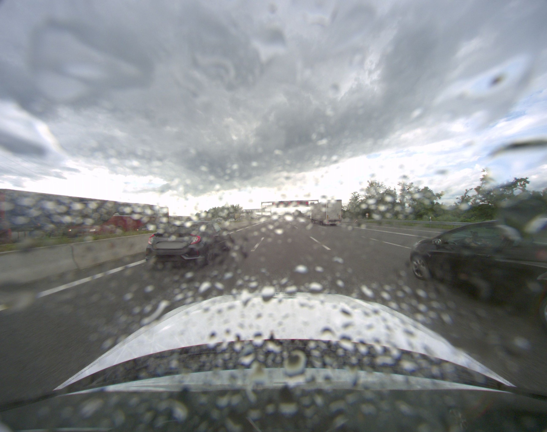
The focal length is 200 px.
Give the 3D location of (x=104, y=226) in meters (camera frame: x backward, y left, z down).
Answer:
(-18.74, 15.87, 1.04)

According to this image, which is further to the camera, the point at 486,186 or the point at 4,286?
the point at 486,186

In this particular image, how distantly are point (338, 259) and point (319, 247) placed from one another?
115 inches

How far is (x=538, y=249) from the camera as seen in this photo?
2.92m

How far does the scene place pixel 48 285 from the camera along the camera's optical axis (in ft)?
15.7

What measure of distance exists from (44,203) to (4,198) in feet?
8.15

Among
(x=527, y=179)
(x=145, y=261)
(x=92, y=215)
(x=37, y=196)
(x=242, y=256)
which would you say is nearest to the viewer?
(x=145, y=261)

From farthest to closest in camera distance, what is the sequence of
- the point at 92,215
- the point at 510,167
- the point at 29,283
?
the point at 510,167 > the point at 92,215 > the point at 29,283

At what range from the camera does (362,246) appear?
10230 millimetres

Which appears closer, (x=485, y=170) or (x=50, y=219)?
(x=50, y=219)

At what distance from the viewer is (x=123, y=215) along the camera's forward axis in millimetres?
21118

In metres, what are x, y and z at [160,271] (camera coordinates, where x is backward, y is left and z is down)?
(-4.37, 2.49, 1.19)

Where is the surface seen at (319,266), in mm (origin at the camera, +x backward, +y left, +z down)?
(-6131, -1261, 1544)

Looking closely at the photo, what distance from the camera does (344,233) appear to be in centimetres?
1765

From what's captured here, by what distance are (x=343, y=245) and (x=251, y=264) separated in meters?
5.74

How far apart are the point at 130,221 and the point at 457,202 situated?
46126 millimetres

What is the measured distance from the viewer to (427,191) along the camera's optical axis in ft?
146

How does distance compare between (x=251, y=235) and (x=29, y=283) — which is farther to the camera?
(x=251, y=235)

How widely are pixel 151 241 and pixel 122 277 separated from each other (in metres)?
0.84

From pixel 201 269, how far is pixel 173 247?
1.73 metres

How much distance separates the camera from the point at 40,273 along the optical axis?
17.0 ft

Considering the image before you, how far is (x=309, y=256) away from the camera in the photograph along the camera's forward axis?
772cm

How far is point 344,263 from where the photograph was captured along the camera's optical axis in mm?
6538
